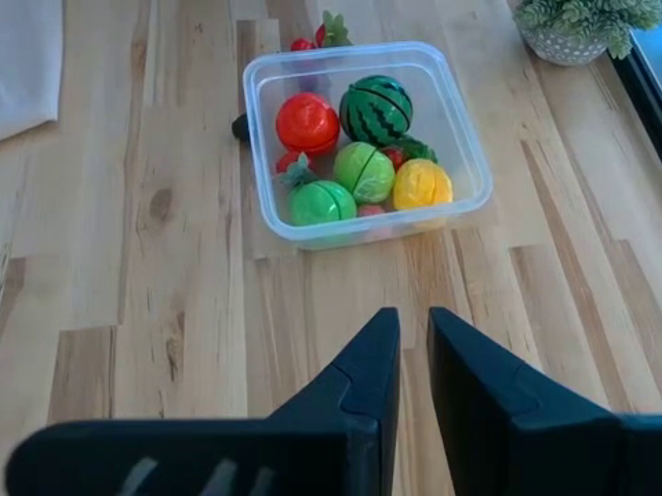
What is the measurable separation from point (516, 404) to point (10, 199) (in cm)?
47.2

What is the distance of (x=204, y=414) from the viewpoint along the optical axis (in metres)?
0.332

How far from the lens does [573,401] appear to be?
59mm

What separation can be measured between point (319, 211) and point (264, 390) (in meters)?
0.145

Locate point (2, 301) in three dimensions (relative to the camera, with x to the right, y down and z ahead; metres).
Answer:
(-0.257, 0.042, 0.372)

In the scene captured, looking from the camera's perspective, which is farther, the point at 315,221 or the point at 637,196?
the point at 637,196

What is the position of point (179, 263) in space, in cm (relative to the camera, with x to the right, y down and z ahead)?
(-12.5, 1.3, 38.6)

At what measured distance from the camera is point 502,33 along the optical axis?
20.54 inches

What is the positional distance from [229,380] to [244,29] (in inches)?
15.41

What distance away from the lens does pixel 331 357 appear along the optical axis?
1.148 feet

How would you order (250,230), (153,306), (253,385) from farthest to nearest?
(250,230)
(153,306)
(253,385)

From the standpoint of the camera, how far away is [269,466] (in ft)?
0.118

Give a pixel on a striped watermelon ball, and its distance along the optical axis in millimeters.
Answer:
[375, 106], 379 millimeters

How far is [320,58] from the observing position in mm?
412

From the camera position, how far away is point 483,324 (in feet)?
1.186

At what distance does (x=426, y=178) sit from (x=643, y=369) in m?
0.239

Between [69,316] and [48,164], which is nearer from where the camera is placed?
[69,316]

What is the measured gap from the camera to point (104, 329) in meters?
0.361
